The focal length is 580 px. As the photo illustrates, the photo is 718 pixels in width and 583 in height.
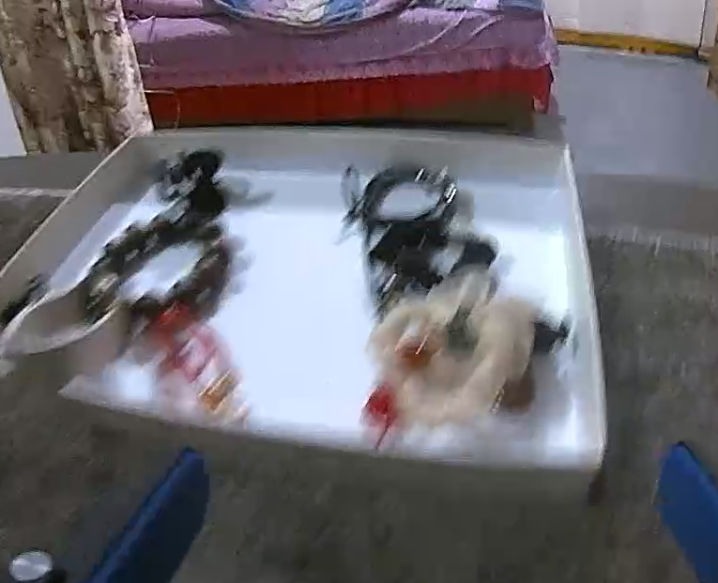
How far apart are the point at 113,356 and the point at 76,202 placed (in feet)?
0.541

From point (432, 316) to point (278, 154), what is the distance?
8.18 inches

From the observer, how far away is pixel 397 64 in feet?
6.583

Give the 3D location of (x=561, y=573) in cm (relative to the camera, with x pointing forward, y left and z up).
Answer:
(18.9, -7.3, -10.7)

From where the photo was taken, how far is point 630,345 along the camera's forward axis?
272mm

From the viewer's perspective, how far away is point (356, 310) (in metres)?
0.307

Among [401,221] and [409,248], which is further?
[401,221]

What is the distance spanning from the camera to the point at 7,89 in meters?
1.243

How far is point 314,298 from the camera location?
12.47 inches

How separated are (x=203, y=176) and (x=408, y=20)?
1.789m

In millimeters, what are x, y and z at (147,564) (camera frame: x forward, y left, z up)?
(84, 36, -45)

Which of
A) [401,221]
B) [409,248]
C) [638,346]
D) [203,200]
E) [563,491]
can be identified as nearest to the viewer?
[563,491]

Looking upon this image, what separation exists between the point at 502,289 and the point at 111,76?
4.831 ft

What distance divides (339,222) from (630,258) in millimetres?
184

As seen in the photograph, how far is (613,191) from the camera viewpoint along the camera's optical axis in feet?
1.291

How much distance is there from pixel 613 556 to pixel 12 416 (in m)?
0.295

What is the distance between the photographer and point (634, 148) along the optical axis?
80.06 inches

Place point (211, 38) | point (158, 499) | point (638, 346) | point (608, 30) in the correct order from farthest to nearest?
point (608, 30) → point (211, 38) → point (638, 346) → point (158, 499)

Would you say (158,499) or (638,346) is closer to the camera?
(158,499)

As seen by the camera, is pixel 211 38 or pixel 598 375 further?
pixel 211 38

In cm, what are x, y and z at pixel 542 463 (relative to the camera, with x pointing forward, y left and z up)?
(19.4, -6.5, -6.2)

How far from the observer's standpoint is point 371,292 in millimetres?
317

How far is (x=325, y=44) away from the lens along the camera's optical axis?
1997 millimetres
